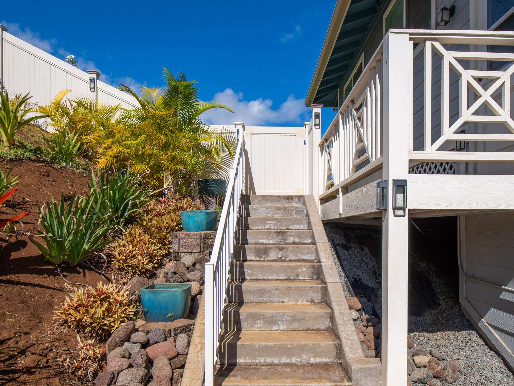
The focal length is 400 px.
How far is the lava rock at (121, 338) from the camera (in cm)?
351.2
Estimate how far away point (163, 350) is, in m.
3.498
